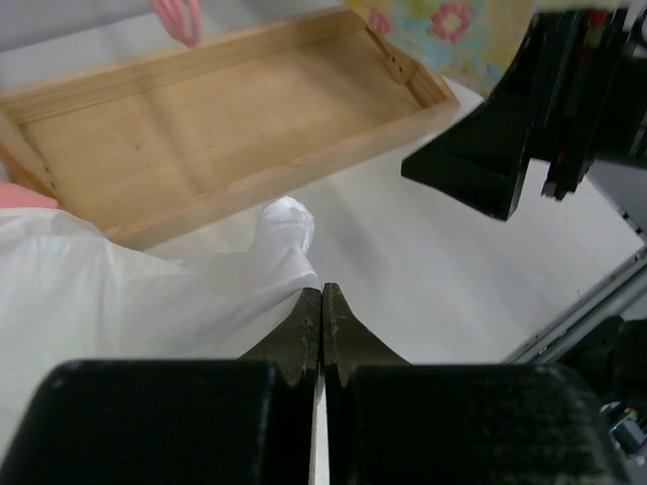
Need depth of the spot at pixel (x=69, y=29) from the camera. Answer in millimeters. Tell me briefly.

The z-distance from the camera to the spot at pixel (x=69, y=29) is 567 mm.

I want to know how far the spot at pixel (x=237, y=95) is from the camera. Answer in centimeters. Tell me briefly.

The spot at pixel (x=237, y=95) is at a depth of 56.7 cm.

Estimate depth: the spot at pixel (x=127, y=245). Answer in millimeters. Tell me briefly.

Relative to the camera, the spot at pixel (x=127, y=245) sits at a depth of 441 mm.

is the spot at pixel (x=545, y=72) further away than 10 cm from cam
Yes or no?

yes

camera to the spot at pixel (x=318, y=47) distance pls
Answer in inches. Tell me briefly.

In this image, the depth of the spot at pixel (x=318, y=47) is roughly 24.7 in.

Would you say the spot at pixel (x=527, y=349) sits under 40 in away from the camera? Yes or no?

yes

